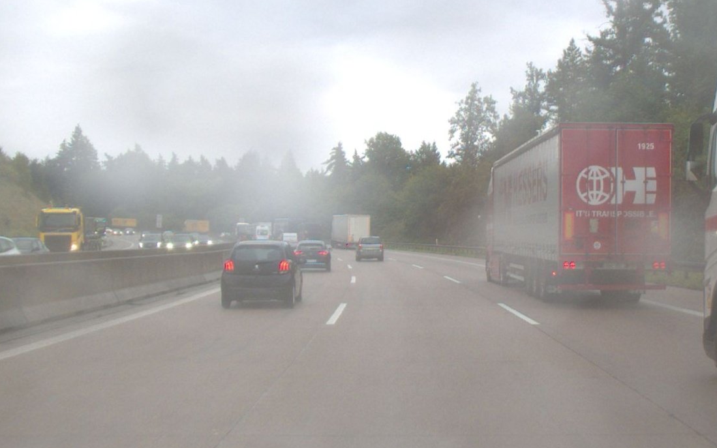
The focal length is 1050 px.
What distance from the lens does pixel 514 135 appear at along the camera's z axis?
22.2 meters

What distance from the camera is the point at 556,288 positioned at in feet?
72.8

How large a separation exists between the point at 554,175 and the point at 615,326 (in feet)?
15.0

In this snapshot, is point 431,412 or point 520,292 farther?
point 520,292

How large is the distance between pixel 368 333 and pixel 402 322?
2069 millimetres

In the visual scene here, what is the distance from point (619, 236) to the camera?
22.1m

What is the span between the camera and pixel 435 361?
44.2ft

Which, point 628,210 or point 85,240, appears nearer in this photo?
point 628,210

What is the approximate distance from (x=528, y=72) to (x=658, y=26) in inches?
113

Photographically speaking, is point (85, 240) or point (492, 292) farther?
point (85, 240)

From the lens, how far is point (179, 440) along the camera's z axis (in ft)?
27.1

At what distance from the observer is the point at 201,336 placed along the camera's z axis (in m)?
17.1

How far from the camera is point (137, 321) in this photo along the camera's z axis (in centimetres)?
2013

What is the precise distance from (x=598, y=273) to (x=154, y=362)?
37.8 ft

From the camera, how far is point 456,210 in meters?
22.3

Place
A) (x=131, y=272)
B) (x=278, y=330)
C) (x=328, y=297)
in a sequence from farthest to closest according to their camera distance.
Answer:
(x=328, y=297) > (x=131, y=272) > (x=278, y=330)

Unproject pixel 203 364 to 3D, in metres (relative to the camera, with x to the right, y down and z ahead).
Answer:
(-1.90, 1.66, 13.17)

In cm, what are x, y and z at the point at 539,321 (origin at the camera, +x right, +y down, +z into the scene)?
(339, 174, 1949)

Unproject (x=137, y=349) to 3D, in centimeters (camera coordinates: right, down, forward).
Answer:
(-311, 170, 1519)

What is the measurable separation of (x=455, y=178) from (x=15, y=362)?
11217 mm

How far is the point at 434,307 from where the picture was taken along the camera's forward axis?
22.3 m

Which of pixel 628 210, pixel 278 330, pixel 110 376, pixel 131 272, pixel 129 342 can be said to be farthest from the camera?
pixel 131 272

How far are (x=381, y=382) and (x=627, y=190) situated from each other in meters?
12.0
